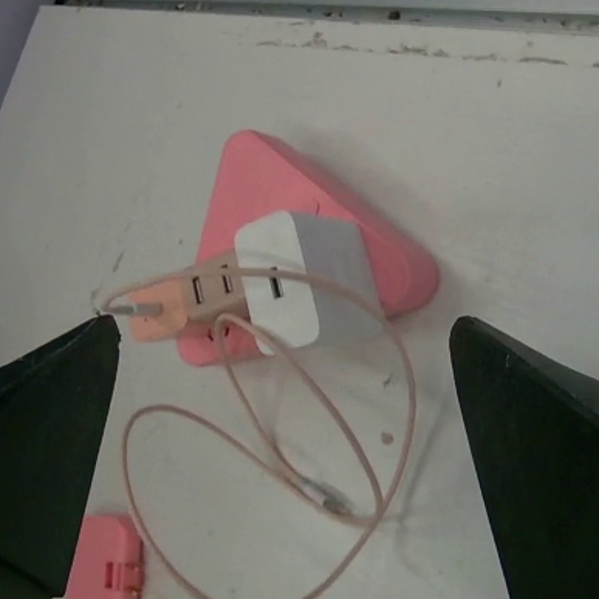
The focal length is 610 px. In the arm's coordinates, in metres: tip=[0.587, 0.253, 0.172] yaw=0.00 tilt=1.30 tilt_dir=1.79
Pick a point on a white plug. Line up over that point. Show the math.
White plug: pixel (302, 313)
Where the gripper would land: (500, 395)
Offset right in the picture ≈ -0.044 m
Offset up in the picture ≈ 0.025 m
Picture right, in the arm's axes = (cos(yaw), sin(yaw)) = (cos(0.00), sin(0.00)) = (1.000, 0.000)
Picture up, in the arm's axes = (-sin(yaw), cos(yaw)) = (0.000, 1.000)
Move = offset right · picture right + offset up · picture up = -0.044 · (1.000, 0.000) + 0.025 · (0.000, 1.000) = (-0.044, 0.025) m
New position = tip + move = (0.587, 0.253) + (-0.044, 0.025) = (0.543, 0.278) m
Distance to move = √((-0.044)² + 0.025²) = 0.051 m
Lined up before moving (within 0.02 m)? 0.051 ≥ 0.02, so no
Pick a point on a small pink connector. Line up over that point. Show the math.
Small pink connector: pixel (107, 571)
Where the gripper would land: (500, 395)
Offset right in the picture ≈ -0.249 m
Offset up in the picture ≈ -0.088 m
Picture right, in the arm's axes = (cos(yaw), sin(yaw)) = (cos(0.00), sin(0.00)) = (1.000, 0.000)
Picture up, in the arm's axes = (-sin(yaw), cos(yaw)) = (0.000, 1.000)
Move = offset right · picture right + offset up · picture up = -0.249 · (1.000, 0.000) + (-0.088) · (0.000, 1.000) = (-0.249, -0.088) m
New position = tip + move = (0.587, 0.253) + (-0.249, -0.088) = (0.338, 0.165) m
Distance to move = √((-0.249)² + (-0.088)²) = 0.264 m
Lined up before moving (within 0.02 m)? 0.264 ≥ 0.02, so no
